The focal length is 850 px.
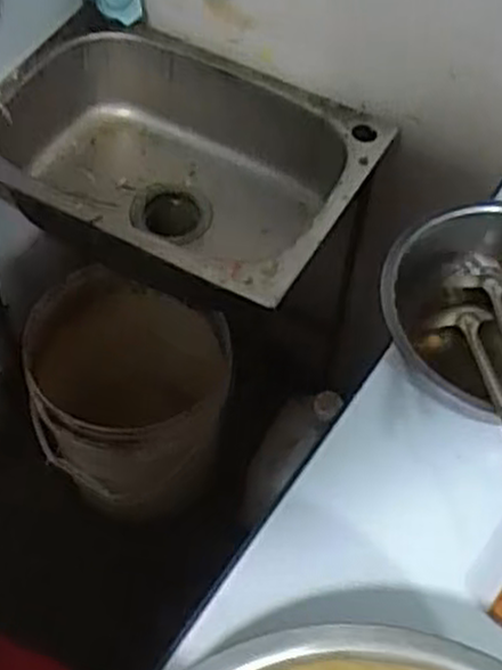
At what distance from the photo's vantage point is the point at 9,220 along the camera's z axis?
3.571 feet

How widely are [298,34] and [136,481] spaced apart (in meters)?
0.659

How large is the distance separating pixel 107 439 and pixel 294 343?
1.315ft

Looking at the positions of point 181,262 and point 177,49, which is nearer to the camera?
point 181,262

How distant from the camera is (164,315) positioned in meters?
1.355

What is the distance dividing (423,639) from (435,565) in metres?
0.137

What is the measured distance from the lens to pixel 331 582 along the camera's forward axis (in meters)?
0.620

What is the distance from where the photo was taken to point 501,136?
41.30 inches

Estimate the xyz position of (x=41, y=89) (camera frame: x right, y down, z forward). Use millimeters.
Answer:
(-259, -302, 1067)

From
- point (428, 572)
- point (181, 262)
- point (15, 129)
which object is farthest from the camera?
point (15, 129)

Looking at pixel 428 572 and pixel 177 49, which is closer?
pixel 428 572

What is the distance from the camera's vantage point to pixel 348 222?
1.250m

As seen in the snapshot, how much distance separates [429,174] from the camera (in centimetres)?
113.3

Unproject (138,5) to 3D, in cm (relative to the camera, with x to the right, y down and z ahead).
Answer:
(-14.3, -41.6, 110.7)

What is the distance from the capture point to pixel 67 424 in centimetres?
116.8

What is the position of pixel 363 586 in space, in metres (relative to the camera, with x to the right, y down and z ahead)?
(0.082, 0.185, 0.619)

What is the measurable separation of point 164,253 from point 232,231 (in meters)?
0.271

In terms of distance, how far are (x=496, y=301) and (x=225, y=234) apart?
1.775 ft

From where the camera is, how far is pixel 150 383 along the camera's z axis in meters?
1.434

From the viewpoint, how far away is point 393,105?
1.075 metres

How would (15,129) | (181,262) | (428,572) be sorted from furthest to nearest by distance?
(15,129)
(181,262)
(428,572)

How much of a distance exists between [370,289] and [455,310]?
63.4cm
